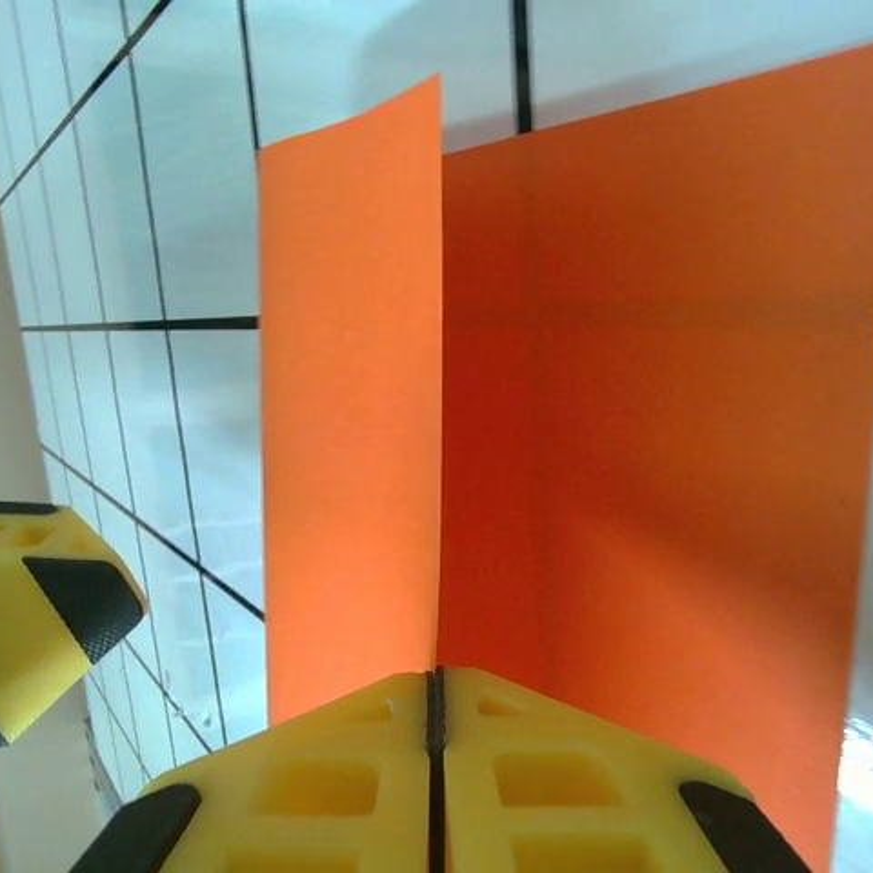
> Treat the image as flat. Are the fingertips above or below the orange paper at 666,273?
Below
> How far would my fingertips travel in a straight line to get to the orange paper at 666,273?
Around 65 mm
